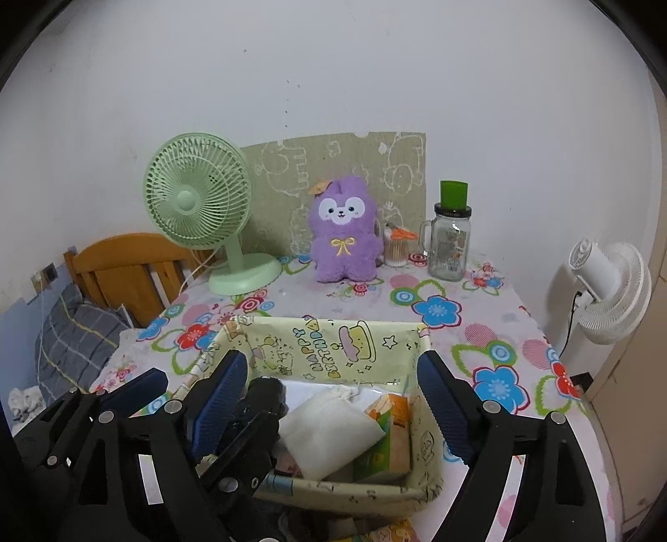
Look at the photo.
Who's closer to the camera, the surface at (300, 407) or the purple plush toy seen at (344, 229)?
The surface at (300, 407)
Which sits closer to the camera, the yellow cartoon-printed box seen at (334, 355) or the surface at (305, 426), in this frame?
The surface at (305, 426)
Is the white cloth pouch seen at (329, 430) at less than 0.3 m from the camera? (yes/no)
Yes
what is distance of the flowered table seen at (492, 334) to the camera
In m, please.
0.319 m
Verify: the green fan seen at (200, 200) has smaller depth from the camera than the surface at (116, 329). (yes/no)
Yes
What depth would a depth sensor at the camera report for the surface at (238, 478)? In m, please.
0.067 m
